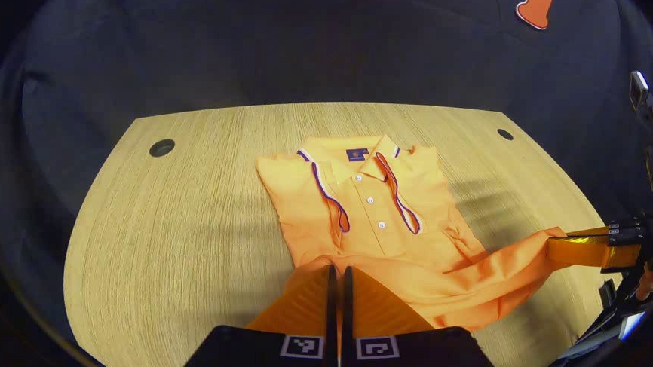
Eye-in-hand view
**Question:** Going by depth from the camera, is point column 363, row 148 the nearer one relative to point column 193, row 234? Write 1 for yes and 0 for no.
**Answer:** 0

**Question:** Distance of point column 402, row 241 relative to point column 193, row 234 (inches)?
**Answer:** 10.8

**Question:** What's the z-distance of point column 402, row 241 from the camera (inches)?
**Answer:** 11.5

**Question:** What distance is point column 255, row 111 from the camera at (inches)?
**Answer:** 20.5

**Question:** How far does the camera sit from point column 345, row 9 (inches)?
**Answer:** 13.4

